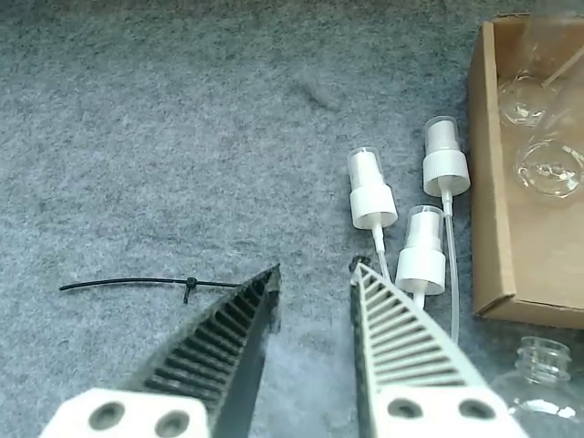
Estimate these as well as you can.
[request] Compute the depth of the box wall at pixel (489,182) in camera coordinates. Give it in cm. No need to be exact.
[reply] ~19 cm
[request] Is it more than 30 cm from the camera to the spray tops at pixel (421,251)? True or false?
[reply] False
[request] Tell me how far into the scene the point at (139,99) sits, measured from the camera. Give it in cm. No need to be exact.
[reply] ~28 cm
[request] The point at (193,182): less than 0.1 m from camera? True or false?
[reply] False
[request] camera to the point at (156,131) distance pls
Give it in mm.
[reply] ~268 mm
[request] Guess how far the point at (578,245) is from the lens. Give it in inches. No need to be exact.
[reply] ~8 in
